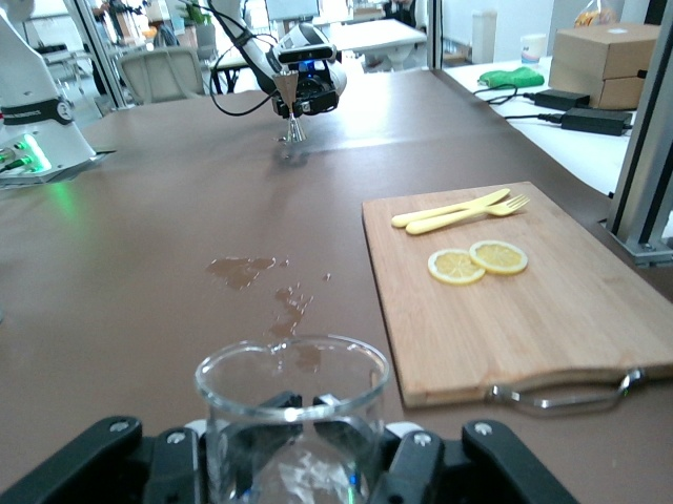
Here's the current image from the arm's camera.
(1) Find the depth of pixel (290, 261).
Solution: 49.6 cm.
(2) quick q: pixel (541, 416) farther from cam than pixel (301, 417)? Return a boolean.
Solution: True
(3) For this image, determine the depth of pixel (396, 204).
Solution: 55.0 cm.
(4) Which lies at the greater depth: pixel (292, 131) or pixel (588, 371)?
Solution: Pixel (292, 131).
(5) I want to know how far pixel (137, 215) is from the camera.
Solution: 66.6 cm.
(6) How far is it from pixel (396, 204) over to pixel (137, 215)?
Solution: 42.6 cm.
(7) So how far is pixel (290, 261) from pixel (292, 131)?
Solution: 51.3 cm.
